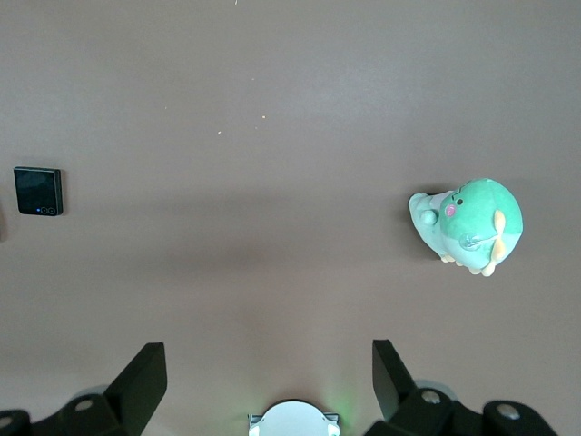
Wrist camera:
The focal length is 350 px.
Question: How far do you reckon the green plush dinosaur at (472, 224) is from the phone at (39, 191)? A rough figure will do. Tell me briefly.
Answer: It's about 698 mm.

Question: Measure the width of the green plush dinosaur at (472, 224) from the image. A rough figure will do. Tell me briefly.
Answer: I'd estimate 156 mm.

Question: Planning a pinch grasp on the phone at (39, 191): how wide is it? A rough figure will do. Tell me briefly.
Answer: It measures about 79 mm.

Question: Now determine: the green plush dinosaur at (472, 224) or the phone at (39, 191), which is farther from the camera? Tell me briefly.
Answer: The phone lies farther out.

